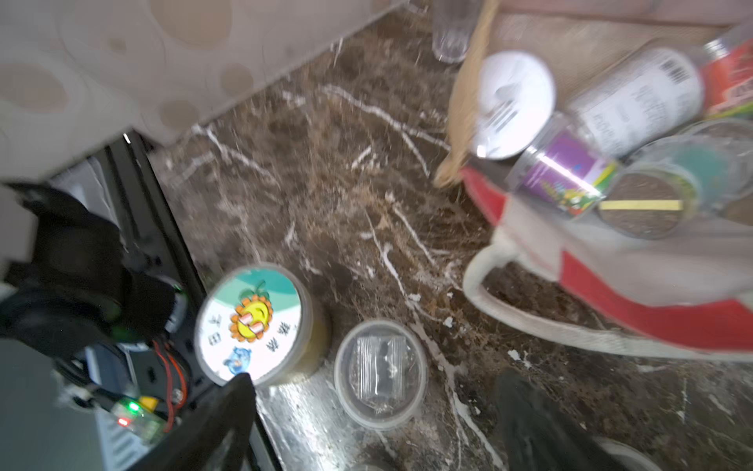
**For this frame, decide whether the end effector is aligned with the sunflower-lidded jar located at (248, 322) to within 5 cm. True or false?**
false

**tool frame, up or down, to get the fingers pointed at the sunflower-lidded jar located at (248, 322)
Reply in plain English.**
In the gripper frame, pointing straight at the sunflower-lidded jar located at (248, 322) requires the gripper to move down.

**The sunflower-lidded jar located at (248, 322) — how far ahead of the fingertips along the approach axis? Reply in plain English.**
In the pointing direction, the distance still to close between the jaws and the sunflower-lidded jar located at (248, 322) is 81 mm.

